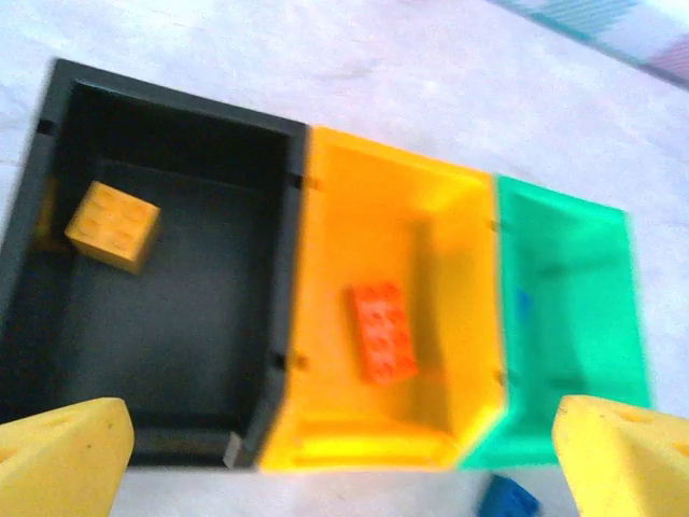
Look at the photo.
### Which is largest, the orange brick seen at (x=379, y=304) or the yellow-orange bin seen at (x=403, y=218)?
yellow-orange bin

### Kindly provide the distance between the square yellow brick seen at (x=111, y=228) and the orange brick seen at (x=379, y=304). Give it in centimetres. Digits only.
16.2

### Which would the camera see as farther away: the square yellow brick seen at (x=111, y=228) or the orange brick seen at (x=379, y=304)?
orange brick

